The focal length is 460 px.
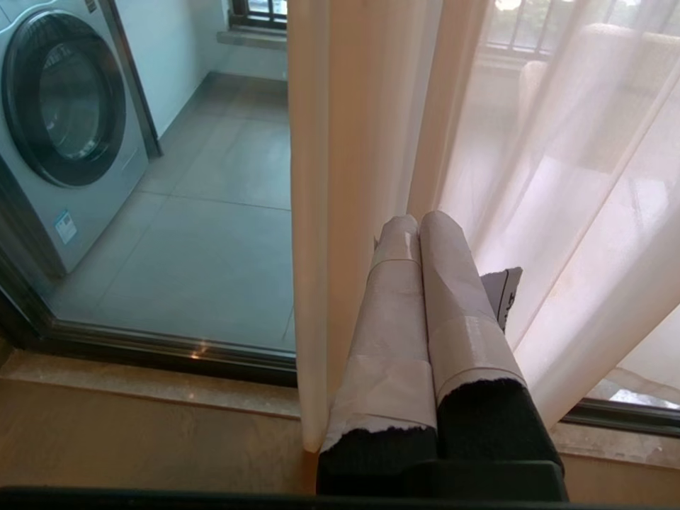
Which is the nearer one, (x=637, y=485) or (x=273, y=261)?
(x=637, y=485)

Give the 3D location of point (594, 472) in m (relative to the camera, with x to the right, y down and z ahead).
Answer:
(0.587, 0.503, 0.991)

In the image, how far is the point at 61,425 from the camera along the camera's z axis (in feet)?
3.40

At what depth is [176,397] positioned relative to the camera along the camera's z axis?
1.07 metres

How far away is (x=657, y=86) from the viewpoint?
1.424ft

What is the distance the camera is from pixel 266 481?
0.99 m

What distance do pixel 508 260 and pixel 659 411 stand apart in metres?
0.80

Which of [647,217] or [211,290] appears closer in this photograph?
[647,217]

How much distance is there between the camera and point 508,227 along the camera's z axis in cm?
59.2

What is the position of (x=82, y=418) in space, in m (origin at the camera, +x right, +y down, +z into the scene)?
(-0.560, 0.358, 1.047)

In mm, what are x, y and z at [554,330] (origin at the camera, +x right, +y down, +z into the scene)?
(358, 126, 729)

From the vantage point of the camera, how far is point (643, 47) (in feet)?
1.36

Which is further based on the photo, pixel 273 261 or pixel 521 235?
pixel 273 261

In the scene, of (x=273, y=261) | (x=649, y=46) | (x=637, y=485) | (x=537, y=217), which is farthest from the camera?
(x=273, y=261)

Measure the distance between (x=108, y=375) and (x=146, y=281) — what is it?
28.2cm

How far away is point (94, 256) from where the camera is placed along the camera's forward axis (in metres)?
1.33

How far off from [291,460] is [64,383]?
549mm

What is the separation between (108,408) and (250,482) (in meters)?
0.36

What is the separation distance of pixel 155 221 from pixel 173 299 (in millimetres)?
301

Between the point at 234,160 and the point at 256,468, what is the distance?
99.3 cm

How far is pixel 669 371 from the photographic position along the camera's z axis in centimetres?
95.8

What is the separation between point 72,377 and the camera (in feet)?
3.61

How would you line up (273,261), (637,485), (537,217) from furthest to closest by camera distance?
(273,261), (637,485), (537,217)
